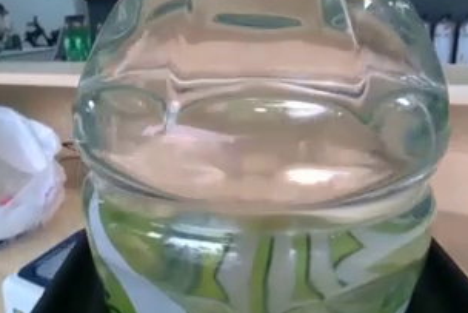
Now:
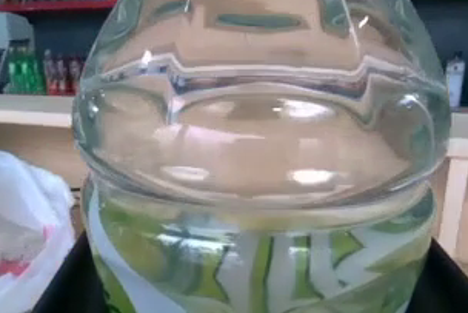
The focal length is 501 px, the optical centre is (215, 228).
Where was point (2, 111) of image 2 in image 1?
[16, 75]
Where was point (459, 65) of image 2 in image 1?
out of view
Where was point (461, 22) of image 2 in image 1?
out of view
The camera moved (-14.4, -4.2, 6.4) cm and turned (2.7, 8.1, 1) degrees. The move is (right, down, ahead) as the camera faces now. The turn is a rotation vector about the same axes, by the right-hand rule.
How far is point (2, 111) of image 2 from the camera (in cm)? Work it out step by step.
Same point in image 1: (16, 75)
Lens distortion: small
With the camera's turn undone = (16, 75) rotated by (-2.7, -8.1, -1) degrees = (-71, 95)
Disparity in x = -71 - 2 = -73 px
Pixels from centre = -71 - 215 = -286 px
Depth = (focal length * move right - pixels from centre * move ahead) / disparity = (501 * (-14.4) - (-286) * 6.4) / (-73) = (-7214.4 - (-1830.4)) / (-73) = -5384 / (-73) = 73.8 cm
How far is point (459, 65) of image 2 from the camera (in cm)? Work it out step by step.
Same point in image 1: out of view, so can't triangulate
Estimated depth ~ 175.3 cm
